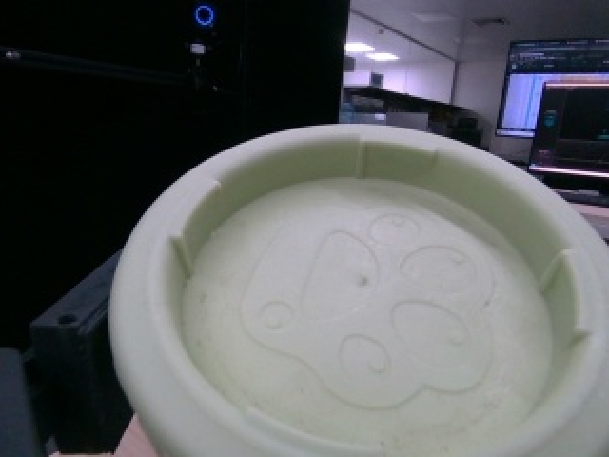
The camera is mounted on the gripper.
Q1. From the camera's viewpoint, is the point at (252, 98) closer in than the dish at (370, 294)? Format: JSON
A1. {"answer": false}

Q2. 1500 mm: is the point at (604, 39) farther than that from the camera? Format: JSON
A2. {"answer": true}

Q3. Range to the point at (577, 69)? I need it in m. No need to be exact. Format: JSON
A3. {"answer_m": 3.40}

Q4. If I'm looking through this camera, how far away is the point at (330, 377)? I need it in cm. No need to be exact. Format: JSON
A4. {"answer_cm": 7}

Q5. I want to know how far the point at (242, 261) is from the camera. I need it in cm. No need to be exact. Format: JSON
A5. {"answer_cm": 9}

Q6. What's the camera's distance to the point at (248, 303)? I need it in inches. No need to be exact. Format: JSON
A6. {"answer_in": 3}

